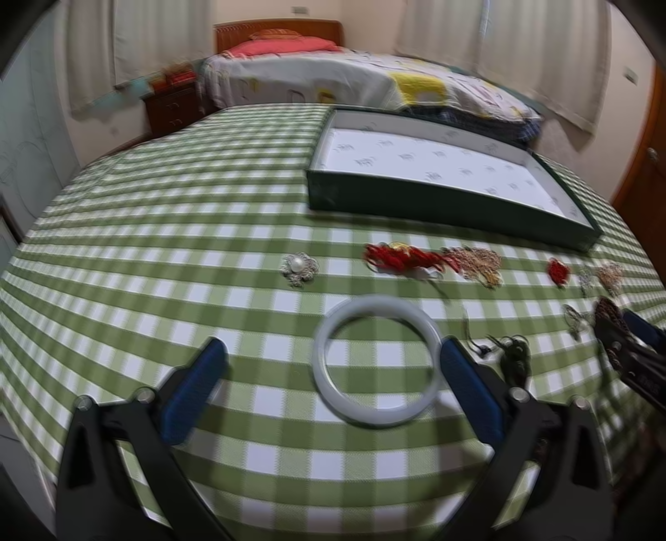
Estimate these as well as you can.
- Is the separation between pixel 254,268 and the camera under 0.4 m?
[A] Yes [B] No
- A
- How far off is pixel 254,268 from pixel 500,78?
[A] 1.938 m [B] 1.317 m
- A
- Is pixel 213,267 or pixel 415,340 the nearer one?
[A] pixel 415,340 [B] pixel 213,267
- A
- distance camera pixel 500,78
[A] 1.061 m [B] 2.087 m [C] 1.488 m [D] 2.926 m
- A
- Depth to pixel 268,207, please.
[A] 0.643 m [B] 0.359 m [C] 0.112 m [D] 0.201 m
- D
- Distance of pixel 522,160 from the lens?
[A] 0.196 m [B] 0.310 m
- B
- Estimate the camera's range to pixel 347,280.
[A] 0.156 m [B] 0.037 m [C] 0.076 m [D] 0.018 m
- A
